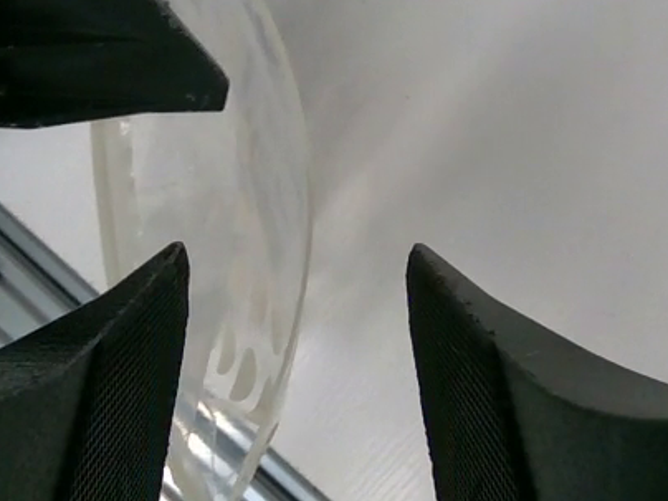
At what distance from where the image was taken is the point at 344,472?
0.435m

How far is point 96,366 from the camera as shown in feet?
0.280

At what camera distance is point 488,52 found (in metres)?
0.414

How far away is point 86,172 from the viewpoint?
44.8 centimetres

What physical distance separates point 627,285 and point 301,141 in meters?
0.224

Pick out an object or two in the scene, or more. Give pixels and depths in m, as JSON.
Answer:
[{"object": "zipper strip", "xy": [286, 149], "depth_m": 0.429}]

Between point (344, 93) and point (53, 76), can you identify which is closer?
point (53, 76)

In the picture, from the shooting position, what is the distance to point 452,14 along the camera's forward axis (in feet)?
1.364

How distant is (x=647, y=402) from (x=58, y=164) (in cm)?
45.1

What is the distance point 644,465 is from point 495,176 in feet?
1.233

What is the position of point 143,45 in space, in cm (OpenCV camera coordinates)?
(-6.2, -6.7, 20.4)

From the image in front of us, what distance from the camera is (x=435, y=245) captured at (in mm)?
422

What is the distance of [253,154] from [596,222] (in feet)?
0.732

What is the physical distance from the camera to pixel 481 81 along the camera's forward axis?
415 millimetres

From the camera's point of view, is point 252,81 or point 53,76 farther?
point 252,81

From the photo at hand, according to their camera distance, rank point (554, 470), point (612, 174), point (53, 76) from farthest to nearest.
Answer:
1. point (612, 174)
2. point (53, 76)
3. point (554, 470)

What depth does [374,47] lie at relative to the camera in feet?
1.384

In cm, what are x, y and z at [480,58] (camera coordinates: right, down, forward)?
(9.4, -12.3, 41.5)
